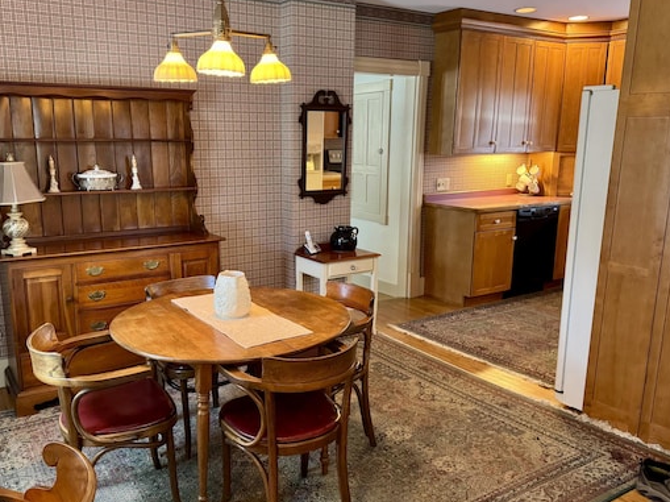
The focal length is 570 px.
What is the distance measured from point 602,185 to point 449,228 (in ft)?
7.86

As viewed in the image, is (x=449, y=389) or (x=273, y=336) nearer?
(x=273, y=336)

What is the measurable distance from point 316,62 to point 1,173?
2364 mm

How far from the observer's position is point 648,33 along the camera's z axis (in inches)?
115

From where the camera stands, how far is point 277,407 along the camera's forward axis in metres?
2.36

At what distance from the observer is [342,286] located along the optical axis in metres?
3.12

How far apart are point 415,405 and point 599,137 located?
182 centimetres

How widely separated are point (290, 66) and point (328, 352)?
243cm

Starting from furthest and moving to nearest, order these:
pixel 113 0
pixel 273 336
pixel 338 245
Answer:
1. pixel 338 245
2. pixel 113 0
3. pixel 273 336

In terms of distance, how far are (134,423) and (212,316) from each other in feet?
1.93

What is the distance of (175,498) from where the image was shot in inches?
94.0

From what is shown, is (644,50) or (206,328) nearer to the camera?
(206,328)

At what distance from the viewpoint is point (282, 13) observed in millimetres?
4313

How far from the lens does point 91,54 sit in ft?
11.9

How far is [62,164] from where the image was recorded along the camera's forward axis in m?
3.60

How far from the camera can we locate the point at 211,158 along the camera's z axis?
4207 millimetres

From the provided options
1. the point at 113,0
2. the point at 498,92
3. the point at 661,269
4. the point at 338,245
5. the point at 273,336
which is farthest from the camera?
the point at 498,92

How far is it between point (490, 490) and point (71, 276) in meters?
2.52

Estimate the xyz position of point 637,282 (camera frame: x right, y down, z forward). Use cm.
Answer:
(156, 16, 305)

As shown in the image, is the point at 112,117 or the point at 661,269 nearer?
the point at 661,269

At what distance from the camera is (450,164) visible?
19.3ft

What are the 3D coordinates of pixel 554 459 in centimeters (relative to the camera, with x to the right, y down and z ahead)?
(109, 103, 289)

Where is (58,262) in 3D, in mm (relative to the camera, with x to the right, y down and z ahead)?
(-1592, 68, 3219)
